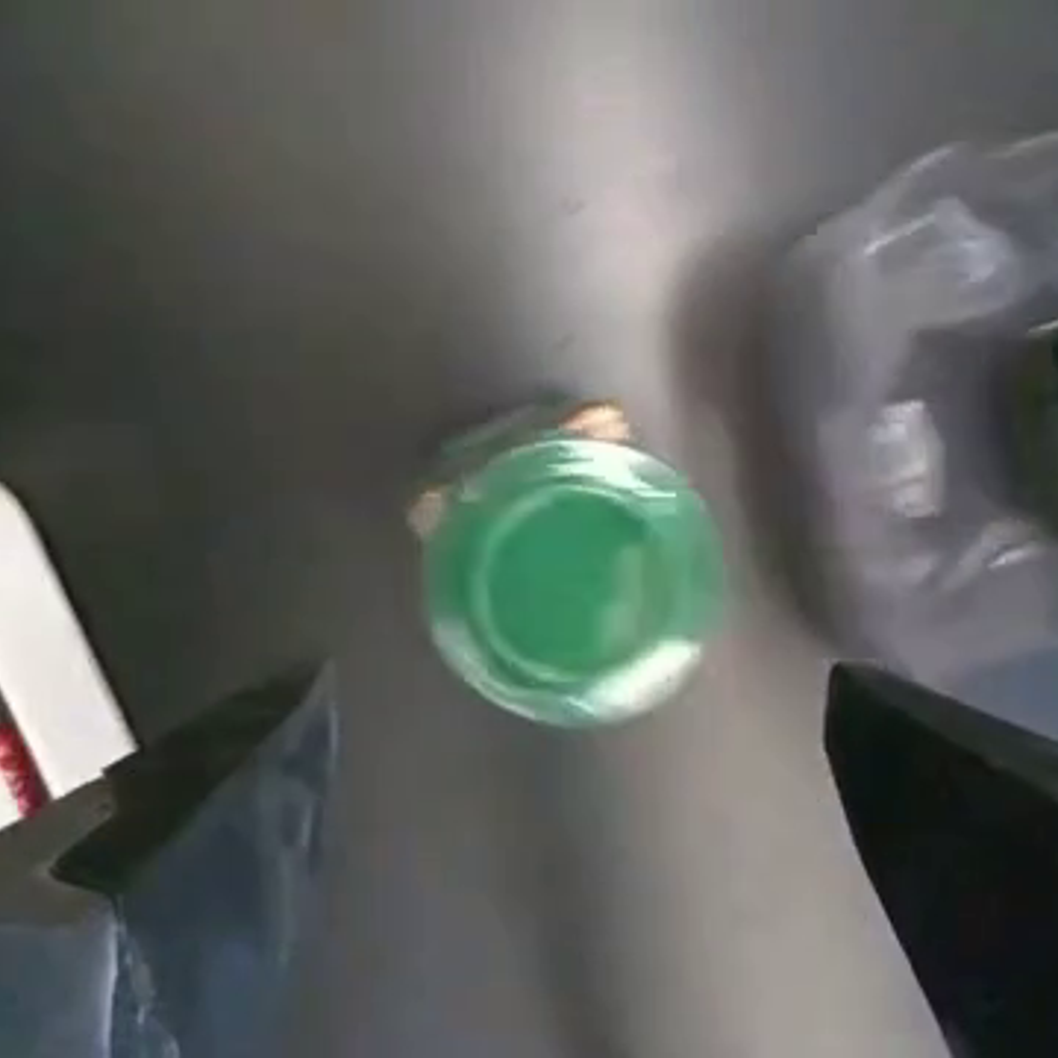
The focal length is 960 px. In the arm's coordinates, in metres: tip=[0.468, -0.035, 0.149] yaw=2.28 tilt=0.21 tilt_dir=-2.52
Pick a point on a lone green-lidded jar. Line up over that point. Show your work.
Lone green-lidded jar: at (574, 577)
Spot straight below the gripper: (572, 650)
Error right in the image ≈ 0.001 m
Error up in the image ≈ 0.010 m
Image right, in the arm's axes = (cos(yaw), sin(yaw)) = (cos(2.28), sin(2.28)) = (-0.651, 0.759)
Image up, in the arm's axes = (-sin(yaw), cos(yaw)) = (-0.759, -0.651)
Move = error right × image right + error up × image up = 0.001 × (-0.651, 0.759) + 0.010 × (-0.759, -0.651) = (-0.008, -0.006) m
New position = tip + move = (0.468, -0.035) + (-0.008, -0.006) = (0.460, -0.041) m
Distance to move = √((-0.008)² + (-0.006)²) = 0.010 m
Lined up before moving (within 0.02 m)? 0.010 < 0.02, so yes
